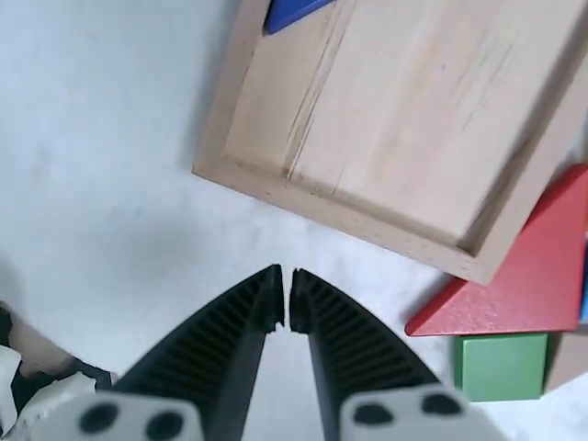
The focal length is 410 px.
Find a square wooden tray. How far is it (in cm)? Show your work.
Location: (413, 120)
Edge pixels: (227, 53), (568, 151)
Apparent span = √((568 - 227)² + (151 - 53)²) = 355 px
Real span ≈ 13.0 cm
Depth = focal length · real span / apparent span = 410 · 13.0 / 355 = 15.0 cm
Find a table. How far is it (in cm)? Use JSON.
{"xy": [93, 138], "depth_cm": 16.3}
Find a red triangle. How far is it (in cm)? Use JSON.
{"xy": [524, 286], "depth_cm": 16.8}
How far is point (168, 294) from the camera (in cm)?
18.6
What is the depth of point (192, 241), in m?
0.176
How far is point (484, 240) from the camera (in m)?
0.161
